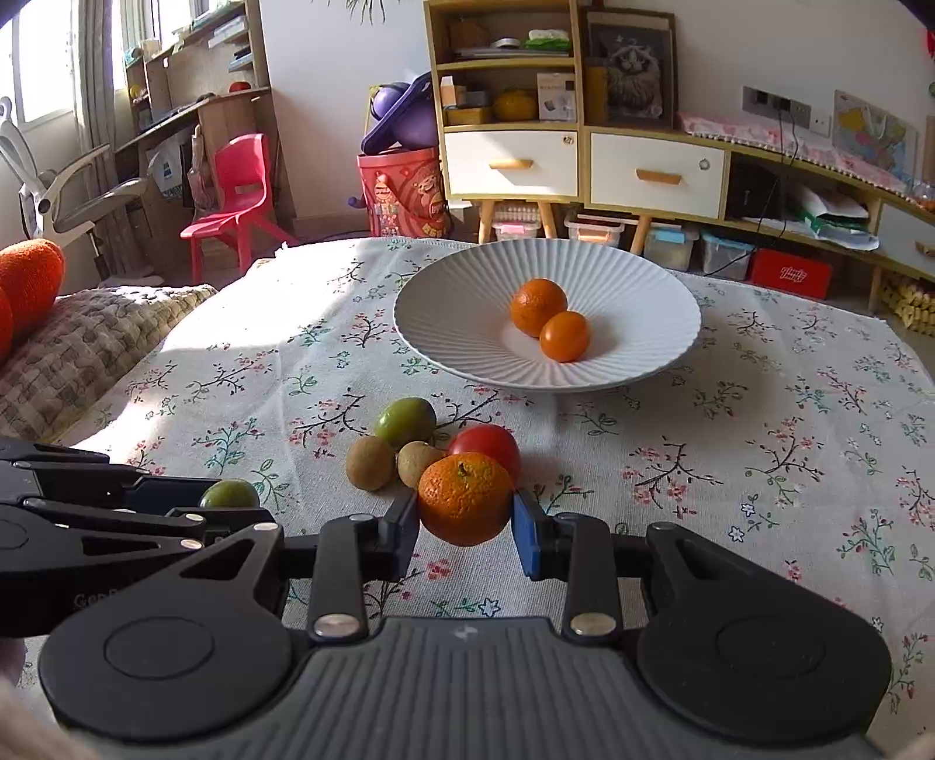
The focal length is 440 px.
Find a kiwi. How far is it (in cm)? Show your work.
Pixel: (371, 462)
Edge pixels: (370, 435), (370, 491)
Size in pixels = 491 − 435 = 56 px
Real size ≈ 2.9 cm
Depth = focal length × real size ÷ size in pixels = 440 × 2.9 ÷ 56 = 22.8 cm
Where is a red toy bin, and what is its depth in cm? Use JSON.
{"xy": [404, 190], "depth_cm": 117.3}
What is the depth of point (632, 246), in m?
1.113
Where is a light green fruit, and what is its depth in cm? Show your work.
Pixel: (404, 418)
Edge pixels: (372, 433), (435, 412)
Size in pixels = √((435 − 372)² + (433 − 412)²) = 66 px
Real size ≈ 3.6 cm
Depth = focal length × real size ÷ size in pixels = 440 × 3.6 ÷ 66 = 24.0 cm
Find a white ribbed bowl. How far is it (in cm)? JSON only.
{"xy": [642, 292], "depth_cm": 30.6}
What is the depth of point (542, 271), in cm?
35.2
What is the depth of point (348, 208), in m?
1.546
